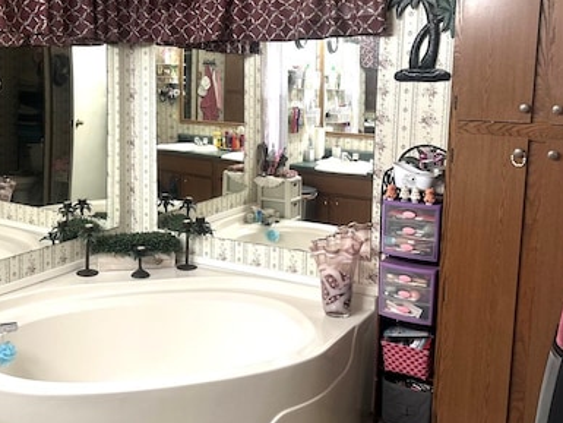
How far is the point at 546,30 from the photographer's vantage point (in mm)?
2463

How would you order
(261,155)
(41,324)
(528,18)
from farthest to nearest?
(261,155) > (41,324) > (528,18)

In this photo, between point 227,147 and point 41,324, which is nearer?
point 41,324

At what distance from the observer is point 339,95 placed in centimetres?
317

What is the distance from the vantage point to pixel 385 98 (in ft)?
10.2

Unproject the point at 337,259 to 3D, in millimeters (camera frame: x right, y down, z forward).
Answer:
(242, 211, 3006)

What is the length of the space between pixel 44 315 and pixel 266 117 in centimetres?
146

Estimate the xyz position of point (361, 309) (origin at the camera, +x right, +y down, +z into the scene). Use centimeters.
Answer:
(37, 45, 318)

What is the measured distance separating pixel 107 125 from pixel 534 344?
2402 mm

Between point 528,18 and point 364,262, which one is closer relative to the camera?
point 528,18

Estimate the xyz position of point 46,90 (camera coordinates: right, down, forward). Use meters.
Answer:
(-1.20, -0.62, 3.22)

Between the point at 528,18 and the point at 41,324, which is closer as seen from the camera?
the point at 528,18

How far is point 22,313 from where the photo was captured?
9.61ft

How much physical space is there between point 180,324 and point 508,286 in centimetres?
151

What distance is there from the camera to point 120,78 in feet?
11.9

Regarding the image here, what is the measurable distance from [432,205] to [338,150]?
1.93 feet

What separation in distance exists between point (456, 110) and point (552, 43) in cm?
40

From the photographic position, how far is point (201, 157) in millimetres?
3593

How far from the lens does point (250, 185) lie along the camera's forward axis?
3.50 meters

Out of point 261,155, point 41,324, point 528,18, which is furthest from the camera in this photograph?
point 261,155

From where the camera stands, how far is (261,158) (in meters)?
3.45

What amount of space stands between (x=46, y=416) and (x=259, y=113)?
1.82m

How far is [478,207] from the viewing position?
104 inches
